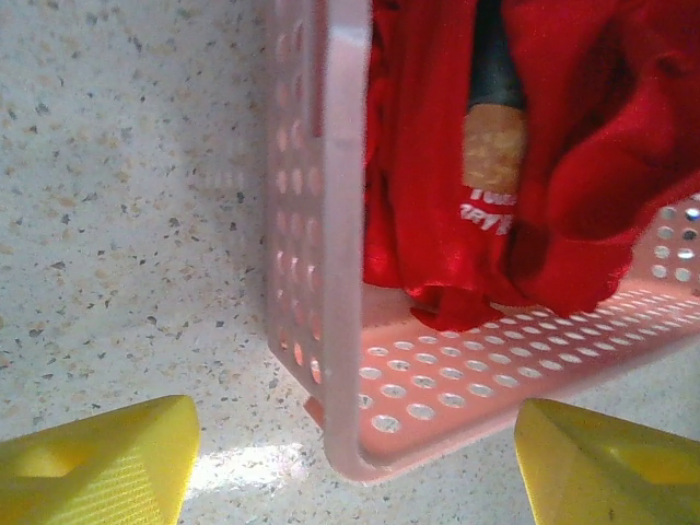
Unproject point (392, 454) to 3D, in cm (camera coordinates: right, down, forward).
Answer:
(1.2, 5.5, 12.2)

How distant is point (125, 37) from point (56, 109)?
33mm

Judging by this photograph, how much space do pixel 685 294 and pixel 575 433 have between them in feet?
1.031

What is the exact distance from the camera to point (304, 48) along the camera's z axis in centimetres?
12.5

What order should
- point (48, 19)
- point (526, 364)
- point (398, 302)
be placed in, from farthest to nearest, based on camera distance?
1. point (398, 302)
2. point (526, 364)
3. point (48, 19)

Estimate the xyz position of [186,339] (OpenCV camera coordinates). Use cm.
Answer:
(-6.4, 3.1, 16.7)

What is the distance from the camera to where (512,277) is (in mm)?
201

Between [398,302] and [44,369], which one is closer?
[44,369]

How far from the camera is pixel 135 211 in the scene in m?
0.150

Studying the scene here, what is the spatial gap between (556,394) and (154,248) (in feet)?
0.528

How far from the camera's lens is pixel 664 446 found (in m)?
0.069

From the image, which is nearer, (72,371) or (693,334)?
(72,371)

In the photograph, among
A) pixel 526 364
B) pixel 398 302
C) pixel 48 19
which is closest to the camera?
pixel 48 19

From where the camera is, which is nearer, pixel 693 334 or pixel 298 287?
pixel 298 287

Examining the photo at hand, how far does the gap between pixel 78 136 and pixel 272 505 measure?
178 millimetres

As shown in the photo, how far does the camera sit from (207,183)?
16.1 centimetres

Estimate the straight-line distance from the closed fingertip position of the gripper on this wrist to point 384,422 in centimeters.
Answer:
4.9

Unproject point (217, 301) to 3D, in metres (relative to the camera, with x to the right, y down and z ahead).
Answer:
(-0.053, 0.016, 0.171)

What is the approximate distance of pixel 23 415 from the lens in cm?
14.2

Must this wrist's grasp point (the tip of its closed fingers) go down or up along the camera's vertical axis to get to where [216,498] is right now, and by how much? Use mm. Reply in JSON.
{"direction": "down", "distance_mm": 69}

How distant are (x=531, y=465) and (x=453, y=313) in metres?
0.119

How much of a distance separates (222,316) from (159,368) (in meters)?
0.030

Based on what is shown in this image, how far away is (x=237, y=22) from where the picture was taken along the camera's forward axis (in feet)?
0.515

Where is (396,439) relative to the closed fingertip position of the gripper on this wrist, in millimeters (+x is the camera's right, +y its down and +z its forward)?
(13, 20, 36)

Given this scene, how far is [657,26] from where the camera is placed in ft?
0.438

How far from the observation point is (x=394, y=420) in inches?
5.45

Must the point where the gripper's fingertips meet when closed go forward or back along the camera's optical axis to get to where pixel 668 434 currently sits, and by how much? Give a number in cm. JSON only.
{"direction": "back", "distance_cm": 2.2}
